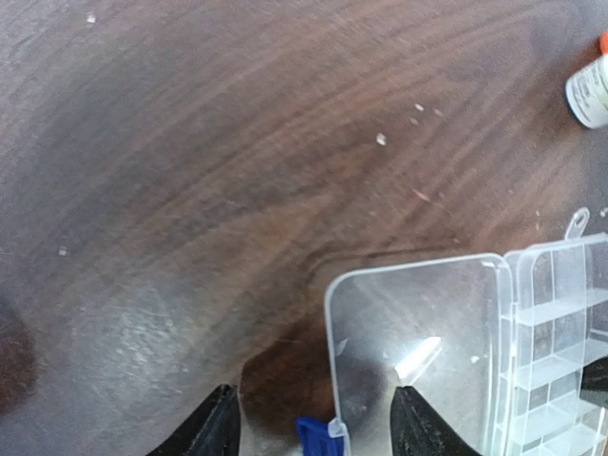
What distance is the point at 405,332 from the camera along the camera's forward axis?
106 mm

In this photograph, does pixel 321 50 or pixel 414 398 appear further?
pixel 321 50

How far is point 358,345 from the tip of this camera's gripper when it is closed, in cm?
2.5

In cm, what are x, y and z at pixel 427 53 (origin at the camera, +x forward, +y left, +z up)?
(11.3, -4.8, 7.7)

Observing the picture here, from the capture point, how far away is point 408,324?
0.349 feet

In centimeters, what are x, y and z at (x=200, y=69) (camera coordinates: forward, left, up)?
(10.7, 4.3, 6.5)

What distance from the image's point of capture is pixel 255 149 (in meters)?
0.107

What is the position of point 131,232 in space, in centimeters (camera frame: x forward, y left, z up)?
(10.3, 6.5, 0.2)

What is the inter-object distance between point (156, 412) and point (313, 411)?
0.197 ft

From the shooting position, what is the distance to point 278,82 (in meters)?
0.109

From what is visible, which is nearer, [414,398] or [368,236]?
[414,398]

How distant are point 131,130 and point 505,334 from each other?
167 mm

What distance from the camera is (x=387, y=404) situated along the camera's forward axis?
4.11 inches

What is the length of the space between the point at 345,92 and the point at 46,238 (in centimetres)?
13.4

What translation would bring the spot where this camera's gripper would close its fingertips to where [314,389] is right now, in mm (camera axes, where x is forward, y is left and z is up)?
(10, 0, 0)

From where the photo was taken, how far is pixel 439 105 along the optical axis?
0.112 metres

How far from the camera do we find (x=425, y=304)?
4.22 inches

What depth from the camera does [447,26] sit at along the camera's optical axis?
0.376 feet

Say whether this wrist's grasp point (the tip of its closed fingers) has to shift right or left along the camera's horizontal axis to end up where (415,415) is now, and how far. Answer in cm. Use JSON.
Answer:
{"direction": "right", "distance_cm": 2.7}

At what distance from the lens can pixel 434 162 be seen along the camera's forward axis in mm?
110

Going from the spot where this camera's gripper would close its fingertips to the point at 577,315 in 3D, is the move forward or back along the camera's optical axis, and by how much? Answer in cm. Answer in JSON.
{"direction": "forward", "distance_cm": 1.8}

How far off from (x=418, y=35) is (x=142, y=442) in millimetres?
204

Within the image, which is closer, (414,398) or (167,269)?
(414,398)

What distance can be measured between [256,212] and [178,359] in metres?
0.059

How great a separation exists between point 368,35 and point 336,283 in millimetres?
99
